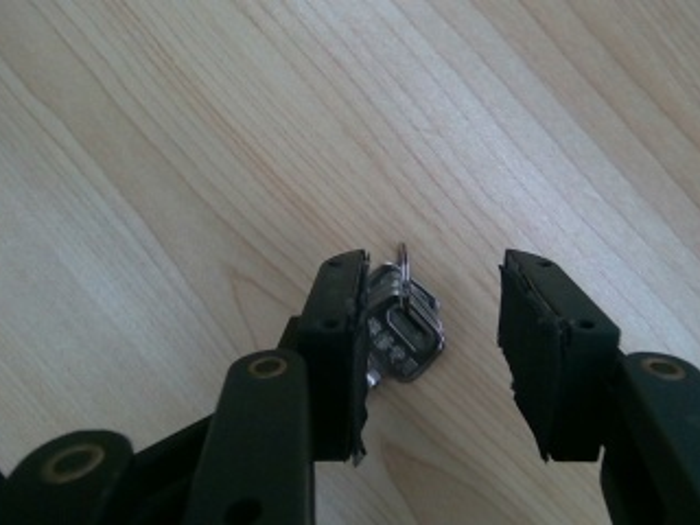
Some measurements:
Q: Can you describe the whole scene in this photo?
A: Two black gripper jaws reach in from the bottom of the view, held open over a light surface with wood grain. Between them, close to the left jaw, lies a small dark object with shiny metallic edges and a thin metal loop. The rest of the surface is empty.
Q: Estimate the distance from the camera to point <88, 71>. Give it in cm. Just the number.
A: 15.8
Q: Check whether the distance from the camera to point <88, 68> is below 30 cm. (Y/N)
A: Y.
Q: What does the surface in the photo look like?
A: Light wood grain
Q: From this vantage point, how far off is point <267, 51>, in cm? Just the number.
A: 15.0
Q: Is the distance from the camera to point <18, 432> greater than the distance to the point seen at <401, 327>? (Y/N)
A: Y.
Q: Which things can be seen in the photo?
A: Black gripper jaws and a small dark, shiny metallic object
